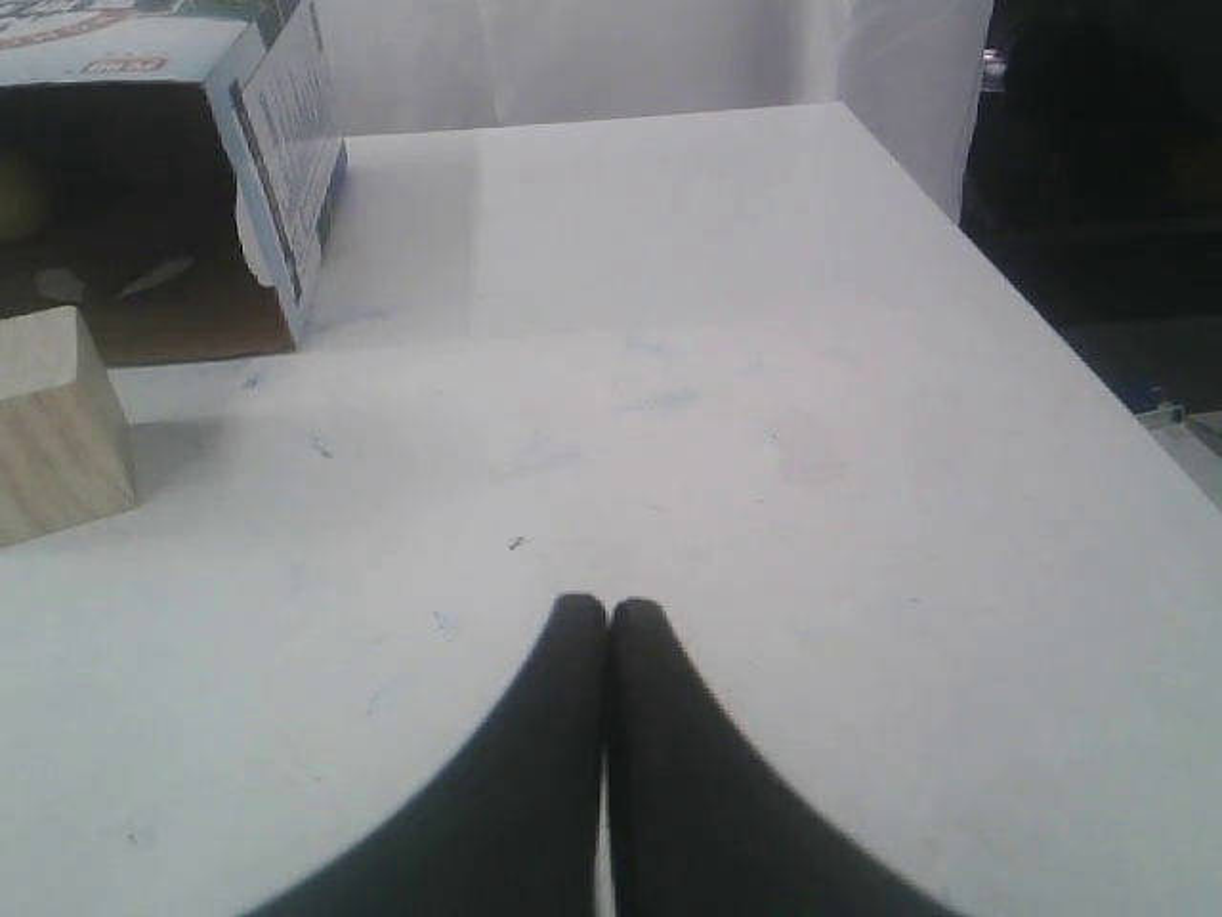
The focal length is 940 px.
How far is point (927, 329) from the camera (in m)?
0.456
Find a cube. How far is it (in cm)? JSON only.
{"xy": [58, 421], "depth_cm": 35.4}
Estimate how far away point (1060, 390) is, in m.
0.409
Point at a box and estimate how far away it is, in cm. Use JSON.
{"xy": [287, 117], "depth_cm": 48.0}
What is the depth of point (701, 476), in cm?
37.9
